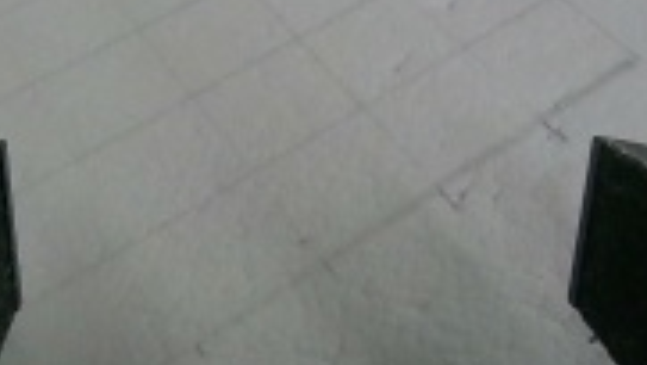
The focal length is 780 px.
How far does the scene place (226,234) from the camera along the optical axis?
0.414ft

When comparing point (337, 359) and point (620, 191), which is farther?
point (337, 359)

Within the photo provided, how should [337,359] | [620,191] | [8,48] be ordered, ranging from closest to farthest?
[620,191] → [337,359] → [8,48]

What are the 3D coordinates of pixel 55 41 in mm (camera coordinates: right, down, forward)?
(-52, -27, 144)

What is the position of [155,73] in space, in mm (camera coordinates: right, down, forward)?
(-32, -20, 142)

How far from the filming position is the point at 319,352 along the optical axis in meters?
0.117

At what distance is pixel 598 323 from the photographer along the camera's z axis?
11.3cm

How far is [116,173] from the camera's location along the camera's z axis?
0.130 metres

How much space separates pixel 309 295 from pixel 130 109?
4.7 cm

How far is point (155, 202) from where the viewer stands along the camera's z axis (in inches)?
5.05

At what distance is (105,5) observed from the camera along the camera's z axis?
149 mm

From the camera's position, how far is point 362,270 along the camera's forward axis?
0.125m

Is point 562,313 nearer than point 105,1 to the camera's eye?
Yes

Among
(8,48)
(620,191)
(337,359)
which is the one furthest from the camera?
(8,48)

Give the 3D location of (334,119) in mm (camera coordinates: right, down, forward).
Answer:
(1, -11, 139)

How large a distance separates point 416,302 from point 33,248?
6.1 cm

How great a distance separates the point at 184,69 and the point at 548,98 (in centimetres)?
6.6

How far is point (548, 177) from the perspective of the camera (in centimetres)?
13.6

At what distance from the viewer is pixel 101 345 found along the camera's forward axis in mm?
115

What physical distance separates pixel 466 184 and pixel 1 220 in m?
0.076

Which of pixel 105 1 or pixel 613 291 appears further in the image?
pixel 105 1

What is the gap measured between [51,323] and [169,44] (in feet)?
0.189

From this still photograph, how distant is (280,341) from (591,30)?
8.5cm
